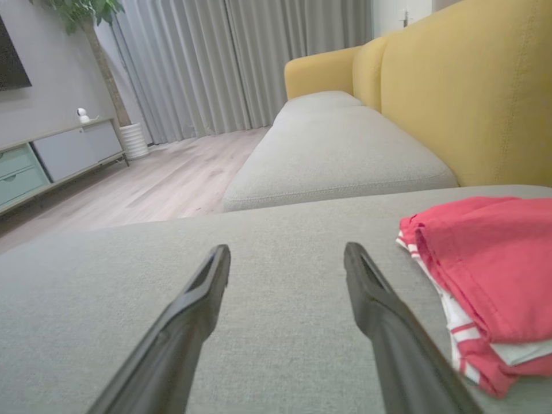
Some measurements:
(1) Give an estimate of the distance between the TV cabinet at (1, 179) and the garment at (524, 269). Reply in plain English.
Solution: The distance of the TV cabinet at (1, 179) from the garment at (524, 269) is about 256.0 centimeters.
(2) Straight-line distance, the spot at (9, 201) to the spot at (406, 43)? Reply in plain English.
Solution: The straight-line distance between the spot at (9, 201) and the spot at (406, 43) is 243.2 centimeters.
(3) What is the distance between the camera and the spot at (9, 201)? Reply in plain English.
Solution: The distance between the lens and the spot at (9, 201) is 185.6 centimeters.
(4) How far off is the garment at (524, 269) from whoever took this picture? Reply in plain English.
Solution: From the lens, the garment at (524, 269) is about 19.5 centimeters away.
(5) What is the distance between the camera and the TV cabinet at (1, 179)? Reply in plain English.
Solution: The estimated depth of the TV cabinet at (1, 179) from the camera is 182.7 centimeters.
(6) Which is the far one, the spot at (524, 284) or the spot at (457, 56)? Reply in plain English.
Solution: Of the pair the spot at (524, 284) and the spot at (457, 56), the one farther out is the spot at (457, 56).
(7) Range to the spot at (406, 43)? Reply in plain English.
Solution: The spot at (406, 43) has a depth from the camera of 102.8 centimeters.
